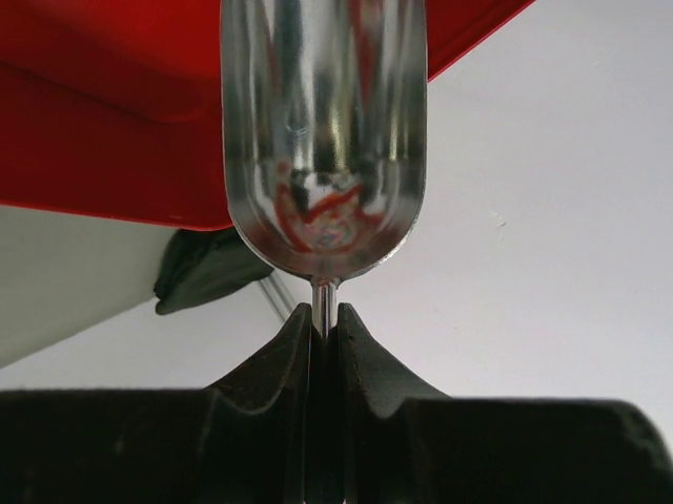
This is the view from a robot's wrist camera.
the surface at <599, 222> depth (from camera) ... 36.4 centimetres
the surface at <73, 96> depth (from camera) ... 17.7 centimetres
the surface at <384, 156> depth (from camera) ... 10.5 centimetres
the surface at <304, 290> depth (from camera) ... 70.6 centimetres
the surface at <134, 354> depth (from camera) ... 59.0 centimetres
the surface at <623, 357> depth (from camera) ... 39.4 centimetres
